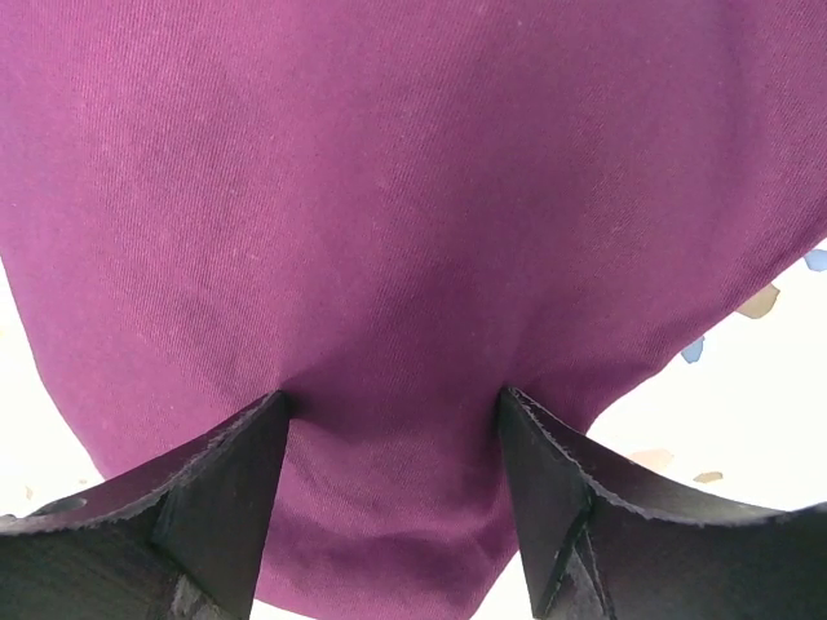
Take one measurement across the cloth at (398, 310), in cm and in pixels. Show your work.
Actual size ≈ 21.9 cm
Endpoints: (20, 310), (733, 310)
Apparent size = 733 - 20 = 713 px
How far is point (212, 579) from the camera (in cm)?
9.0
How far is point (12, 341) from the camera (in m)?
0.266
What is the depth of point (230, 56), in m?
0.113
